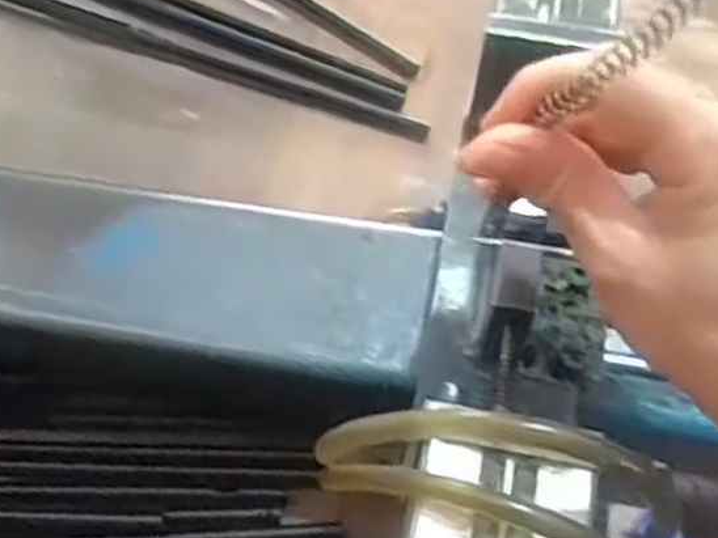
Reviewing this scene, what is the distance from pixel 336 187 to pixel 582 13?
0.667 feet

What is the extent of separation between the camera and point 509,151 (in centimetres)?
27.2

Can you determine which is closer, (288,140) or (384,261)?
(384,261)

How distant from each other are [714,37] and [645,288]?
0.404 m

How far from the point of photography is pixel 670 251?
0.258m

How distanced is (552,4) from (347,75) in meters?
0.209

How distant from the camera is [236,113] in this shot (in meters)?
0.545

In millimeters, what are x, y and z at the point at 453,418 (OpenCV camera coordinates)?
(28, 44, 281)

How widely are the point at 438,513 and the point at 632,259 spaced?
91 millimetres

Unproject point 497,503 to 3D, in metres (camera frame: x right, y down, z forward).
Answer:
(0.040, 0.068, 0.276)

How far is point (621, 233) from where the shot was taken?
26.7 centimetres

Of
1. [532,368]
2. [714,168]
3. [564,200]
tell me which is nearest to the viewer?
[714,168]

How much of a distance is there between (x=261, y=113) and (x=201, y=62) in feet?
0.147

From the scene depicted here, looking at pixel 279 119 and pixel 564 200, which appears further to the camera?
pixel 279 119

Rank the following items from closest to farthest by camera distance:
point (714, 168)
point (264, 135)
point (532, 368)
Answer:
point (714, 168) → point (532, 368) → point (264, 135)

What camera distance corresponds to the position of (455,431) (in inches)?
11.07

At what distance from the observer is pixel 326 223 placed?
421mm

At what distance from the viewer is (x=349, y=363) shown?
381 millimetres

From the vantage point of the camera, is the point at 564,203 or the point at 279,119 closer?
the point at 564,203

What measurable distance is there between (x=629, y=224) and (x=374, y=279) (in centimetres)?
15.4

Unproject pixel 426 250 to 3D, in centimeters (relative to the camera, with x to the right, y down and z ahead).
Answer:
(2.9, -0.8, 40.7)

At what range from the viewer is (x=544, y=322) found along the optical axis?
15.39 inches

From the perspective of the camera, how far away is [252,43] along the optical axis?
55.8 centimetres
